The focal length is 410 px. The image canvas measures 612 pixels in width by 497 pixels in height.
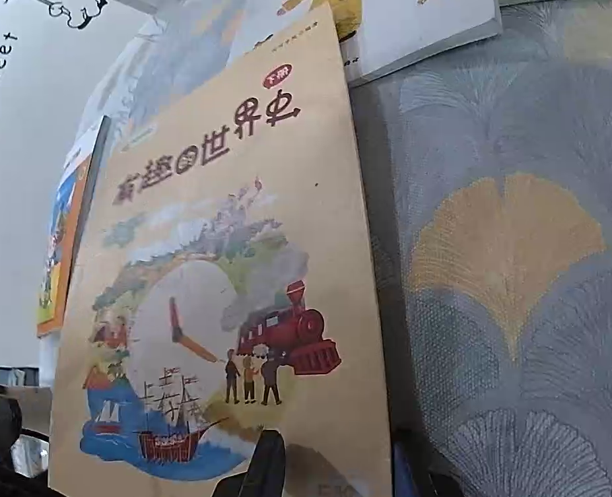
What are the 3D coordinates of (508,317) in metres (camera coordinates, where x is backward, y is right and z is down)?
(-0.109, 0.060, 0.018)

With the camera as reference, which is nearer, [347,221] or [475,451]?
[475,451]

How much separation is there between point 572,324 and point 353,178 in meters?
0.088

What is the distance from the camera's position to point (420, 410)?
0.387ft

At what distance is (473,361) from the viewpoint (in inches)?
4.45

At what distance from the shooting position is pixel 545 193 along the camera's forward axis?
0.111 m

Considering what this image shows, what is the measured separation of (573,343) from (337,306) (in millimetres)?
74

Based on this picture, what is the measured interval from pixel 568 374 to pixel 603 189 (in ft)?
0.185

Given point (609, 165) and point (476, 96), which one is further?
point (476, 96)

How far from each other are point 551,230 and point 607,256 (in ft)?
0.063

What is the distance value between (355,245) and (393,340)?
3.4 cm

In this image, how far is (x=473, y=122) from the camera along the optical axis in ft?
0.440

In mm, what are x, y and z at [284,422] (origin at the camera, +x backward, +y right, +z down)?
(-126, -8, 57)

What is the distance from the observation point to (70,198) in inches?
18.84

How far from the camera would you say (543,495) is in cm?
8.5

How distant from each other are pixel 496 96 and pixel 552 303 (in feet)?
0.254

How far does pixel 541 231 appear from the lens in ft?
0.357

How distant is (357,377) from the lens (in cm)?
11.8

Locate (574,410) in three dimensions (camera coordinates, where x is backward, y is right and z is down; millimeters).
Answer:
(-87, 74, 41)

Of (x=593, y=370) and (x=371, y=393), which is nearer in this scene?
(x=593, y=370)

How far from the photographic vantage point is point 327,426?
11.6cm
